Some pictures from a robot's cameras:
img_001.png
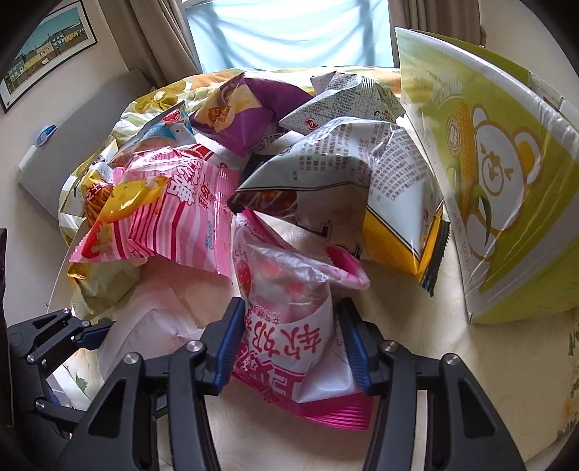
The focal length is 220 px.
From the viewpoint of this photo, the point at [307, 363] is 85 millimetres away.
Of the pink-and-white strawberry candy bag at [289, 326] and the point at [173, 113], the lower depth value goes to the pink-and-white strawberry candy bag at [289, 326].
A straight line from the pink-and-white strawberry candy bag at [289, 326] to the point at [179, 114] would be 227 millimetres long.
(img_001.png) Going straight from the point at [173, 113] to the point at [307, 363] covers 250 millimetres.
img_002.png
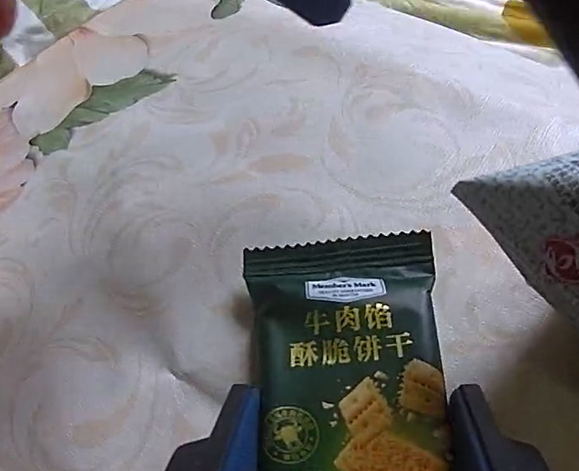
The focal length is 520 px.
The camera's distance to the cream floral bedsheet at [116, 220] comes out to 147 millimetres.
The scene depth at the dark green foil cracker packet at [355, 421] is 102 millimetres.
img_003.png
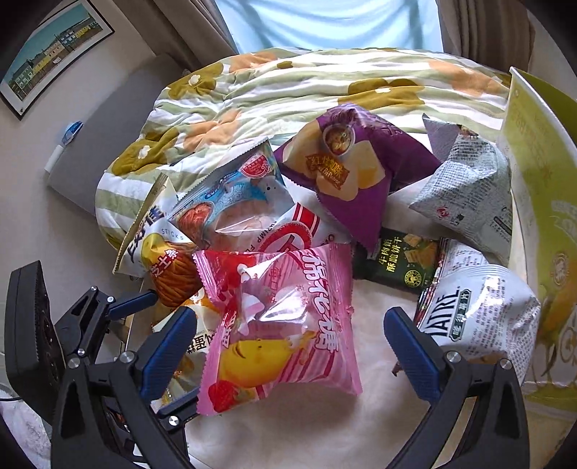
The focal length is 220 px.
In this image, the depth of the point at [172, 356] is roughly 74 millimetres.
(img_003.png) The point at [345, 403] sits 127 millimetres from the camera.
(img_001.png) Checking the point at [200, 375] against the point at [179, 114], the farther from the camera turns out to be the point at [179, 114].
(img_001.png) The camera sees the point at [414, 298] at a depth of 116 millimetres.
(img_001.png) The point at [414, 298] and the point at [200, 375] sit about 120 millimetres from each other.
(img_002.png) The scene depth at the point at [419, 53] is 181 millimetres.
